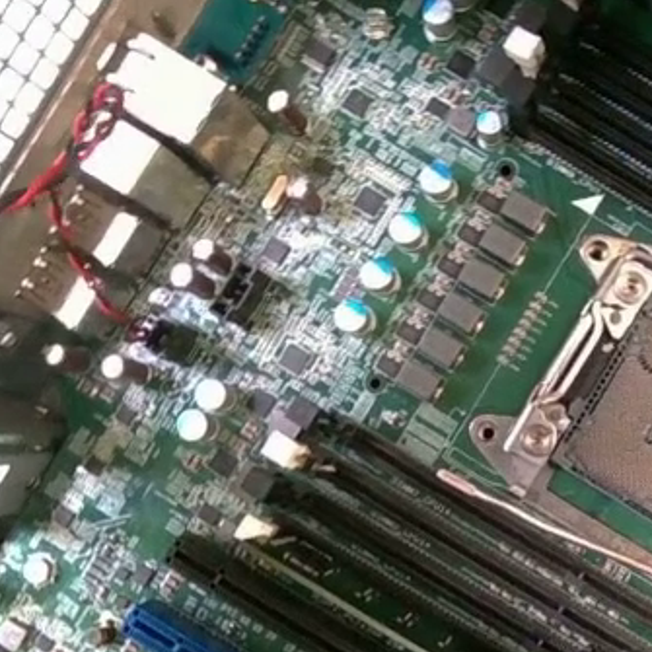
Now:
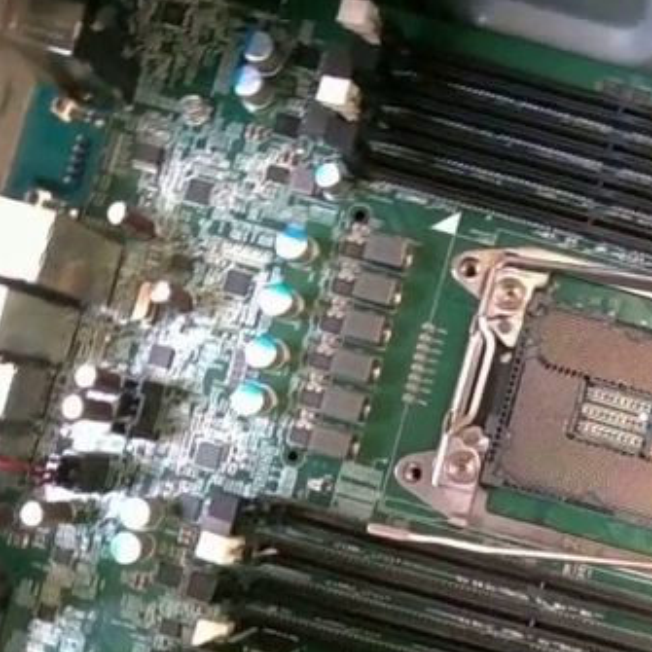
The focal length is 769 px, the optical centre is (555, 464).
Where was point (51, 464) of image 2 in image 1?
[147, 323]
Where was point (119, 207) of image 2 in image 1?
[282, 96]
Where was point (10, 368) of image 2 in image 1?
[133, 220]
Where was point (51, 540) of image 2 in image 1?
[120, 397]
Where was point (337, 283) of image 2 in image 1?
[465, 229]
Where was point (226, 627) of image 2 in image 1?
[271, 529]
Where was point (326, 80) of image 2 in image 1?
[517, 32]
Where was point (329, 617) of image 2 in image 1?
[368, 548]
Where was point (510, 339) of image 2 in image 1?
[618, 331]
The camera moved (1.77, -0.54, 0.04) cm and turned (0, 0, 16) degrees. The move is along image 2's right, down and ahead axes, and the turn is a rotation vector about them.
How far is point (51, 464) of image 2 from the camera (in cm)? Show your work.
Same point in image 1: (147, 323)
Lens distortion: small
Without the rotation = (147, 323) rotated by (0, 0, -16) degrees = (124, 441)
Disparity in x = 124 - 51 = 73 px
Pixels from centre = 124 - 555 = -431 px
Depth = (focal length · move right - pixels from centre · move ahead) / disparity = (769 · 1.77 - (-431) · 0.04) / 73 = (1361.13 - (-17.24)) / 73 = 1378.37 / 73 = 18.9 cm
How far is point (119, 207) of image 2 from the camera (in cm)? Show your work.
Same point in image 1: (282, 96)
Lens distortion: small
Without the rotation = (282, 96) rotated by (0, 0, -16) degrees = (191, 186)
Disparity in x = 191 - 119 = 72 px
Pixels from centre = 191 - 555 = -364 px
Depth = (focal length · move right - pixels from centre · move ahead) / disparity = (769 · 1.77 - (-364) · 0.04) / 72 = (1361.13 - (-14.56)) / 72 = 1375.69 / 72 = 19.1 cm
